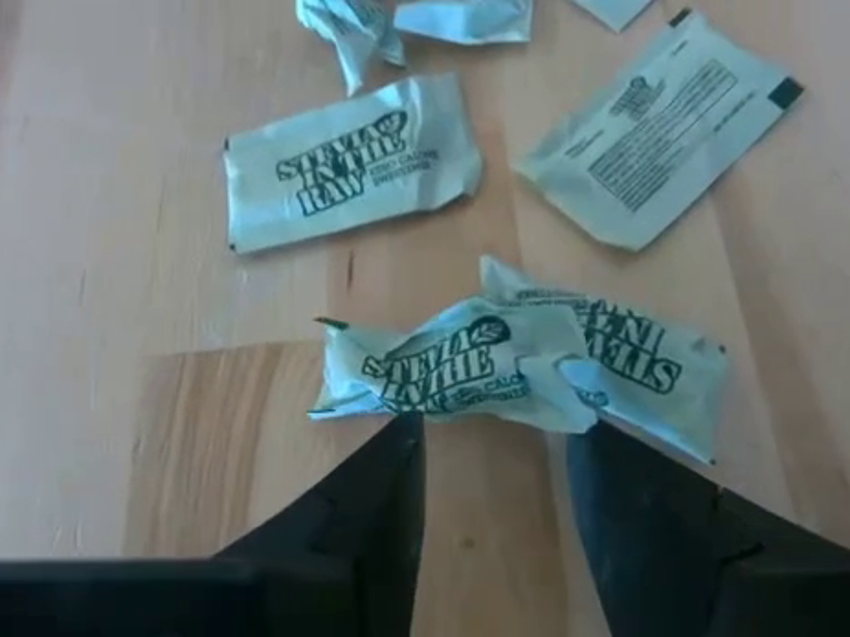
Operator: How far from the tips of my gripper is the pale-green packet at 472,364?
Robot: approx. 0.7 inches
